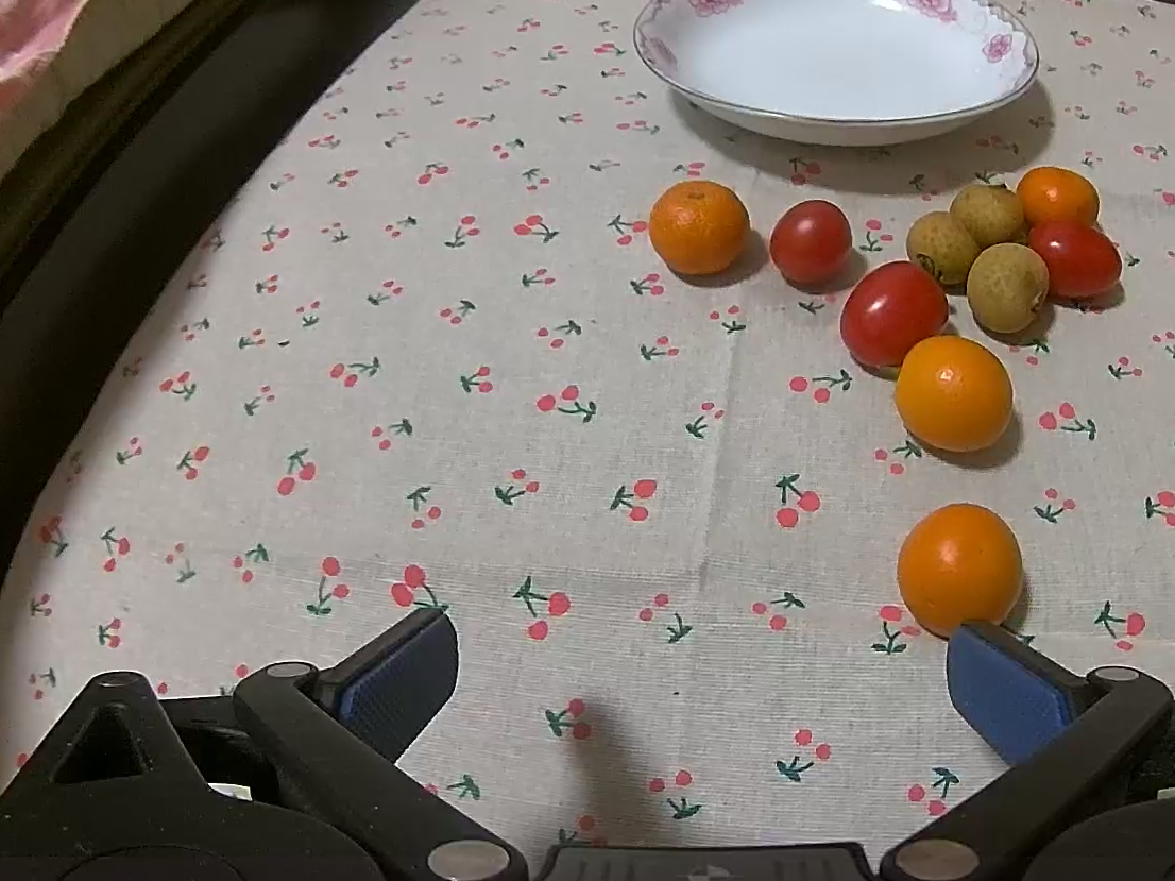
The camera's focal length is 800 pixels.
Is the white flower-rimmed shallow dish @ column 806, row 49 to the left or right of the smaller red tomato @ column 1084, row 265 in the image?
Left
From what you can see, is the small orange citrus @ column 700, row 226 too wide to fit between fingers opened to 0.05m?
No
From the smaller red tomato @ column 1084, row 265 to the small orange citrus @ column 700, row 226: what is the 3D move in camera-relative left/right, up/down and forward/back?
0.134m left / 0.011m up / 0.011m forward
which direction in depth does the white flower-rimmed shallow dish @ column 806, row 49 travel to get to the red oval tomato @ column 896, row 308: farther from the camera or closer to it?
Closer
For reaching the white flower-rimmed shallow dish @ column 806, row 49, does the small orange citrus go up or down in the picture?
Up
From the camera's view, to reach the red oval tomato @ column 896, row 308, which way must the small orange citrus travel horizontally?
Right
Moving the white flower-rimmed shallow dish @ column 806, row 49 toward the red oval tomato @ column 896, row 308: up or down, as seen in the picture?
Down
